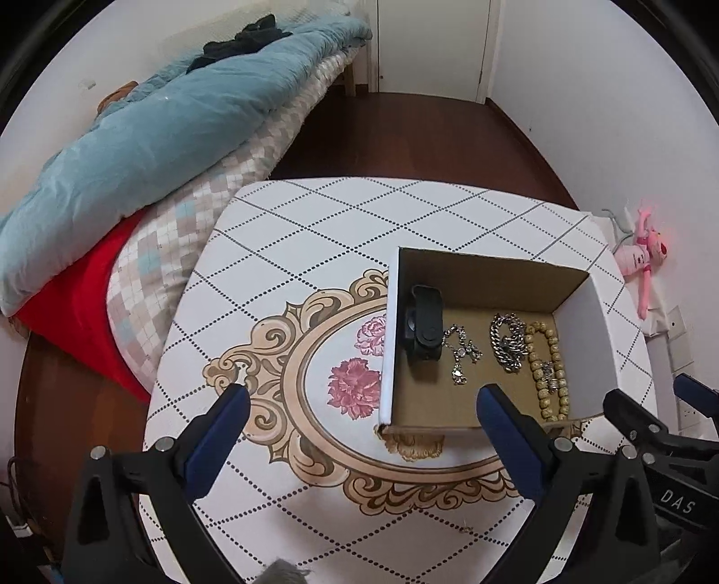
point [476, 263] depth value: 18.8 centimetres
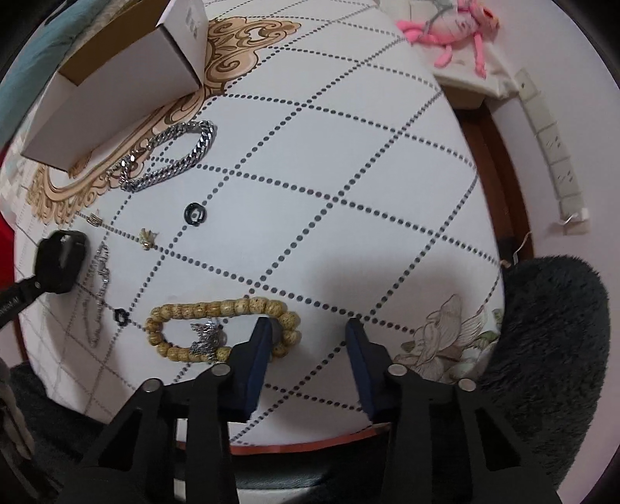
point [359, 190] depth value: 12.5 centimetres
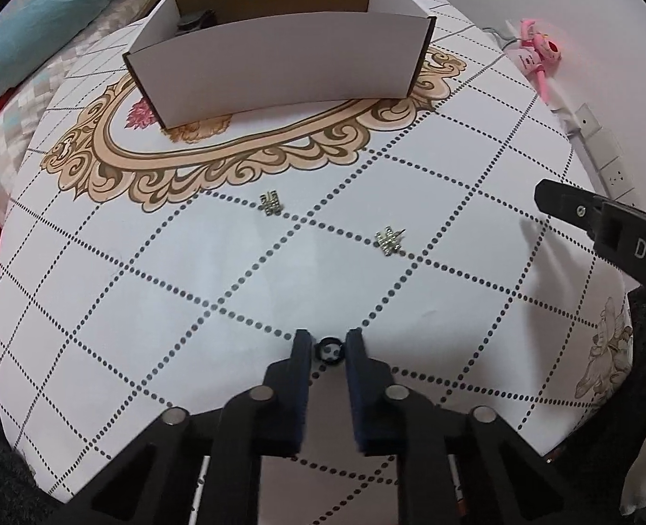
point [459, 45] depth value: 21.0 centimetres
